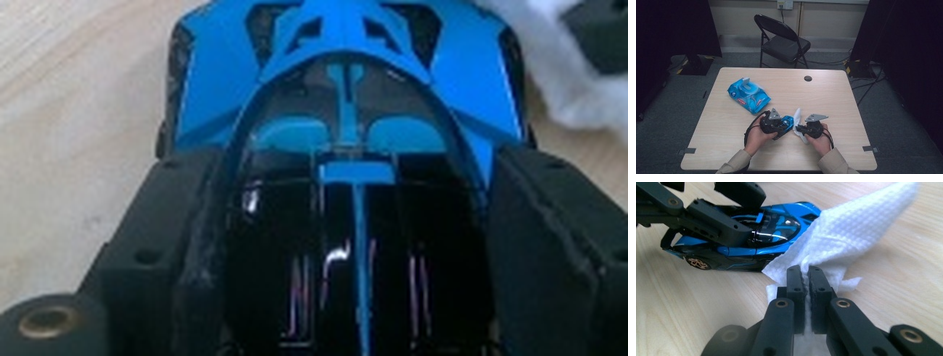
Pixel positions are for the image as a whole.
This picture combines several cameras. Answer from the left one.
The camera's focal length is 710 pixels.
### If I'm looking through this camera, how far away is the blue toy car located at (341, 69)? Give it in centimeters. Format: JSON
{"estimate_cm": 11.8}

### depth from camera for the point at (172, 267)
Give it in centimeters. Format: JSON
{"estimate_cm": 7.0}

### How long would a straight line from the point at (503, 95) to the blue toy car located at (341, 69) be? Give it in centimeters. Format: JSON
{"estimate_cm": 2.7}

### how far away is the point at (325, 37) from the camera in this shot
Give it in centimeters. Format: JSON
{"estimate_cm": 12.2}

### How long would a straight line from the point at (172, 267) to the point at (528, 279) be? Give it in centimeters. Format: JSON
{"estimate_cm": 4.1}

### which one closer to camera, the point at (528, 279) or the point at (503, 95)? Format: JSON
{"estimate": "point at (528, 279)"}

